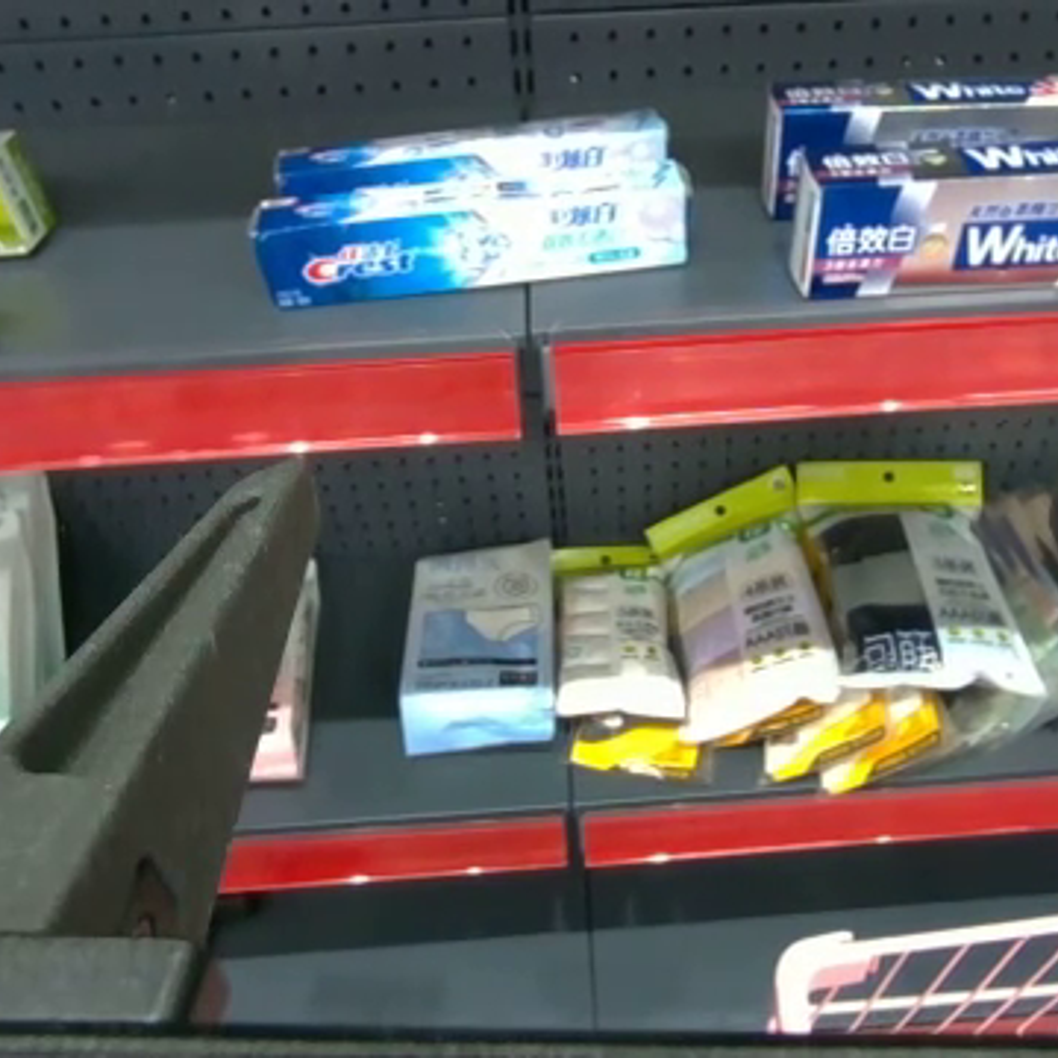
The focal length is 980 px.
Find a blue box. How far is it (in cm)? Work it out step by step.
Position in the image: (368, 245)
Opposite edges: (258, 257), (685, 208)
Apparent span = sqrt((685 - 258)**2 + (257 - 208)**2) = 430 px
True span ~ 19.5 cm
Depth = focal length * true span / apparent span = 980 * 19.5 / 430 = 44.4 cm
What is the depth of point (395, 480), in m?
0.86
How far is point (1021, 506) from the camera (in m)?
0.88
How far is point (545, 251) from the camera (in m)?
0.46
